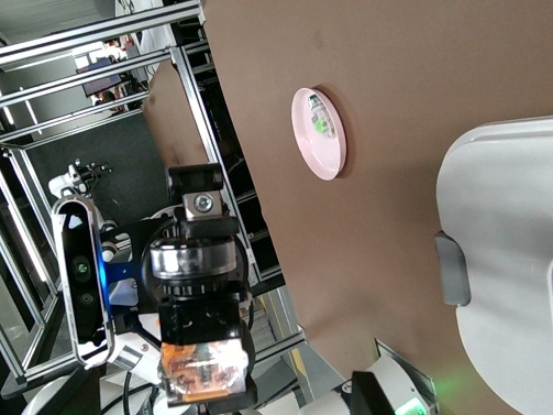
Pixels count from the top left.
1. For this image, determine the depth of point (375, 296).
35.3 in
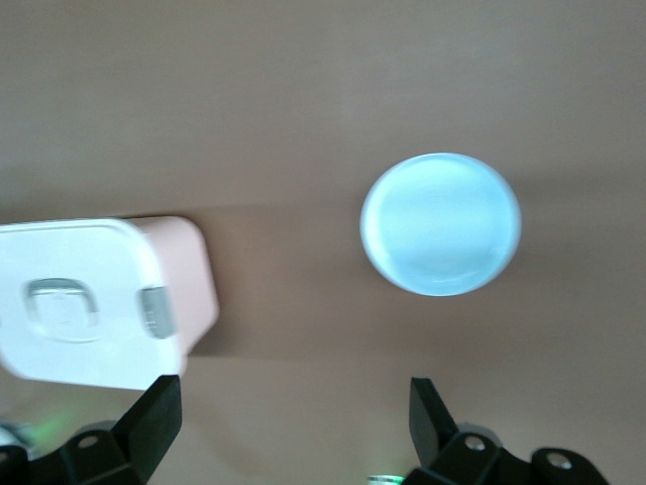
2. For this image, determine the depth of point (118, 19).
21.6 in
